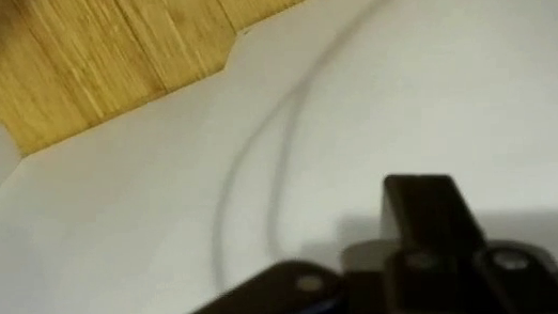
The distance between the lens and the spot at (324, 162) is 646 mm.
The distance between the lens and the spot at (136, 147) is 989 mm.
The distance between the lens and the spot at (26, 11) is 1155 mm.
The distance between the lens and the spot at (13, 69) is 1196 mm.
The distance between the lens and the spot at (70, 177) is 1017 mm.
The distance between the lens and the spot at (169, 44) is 1164 mm.
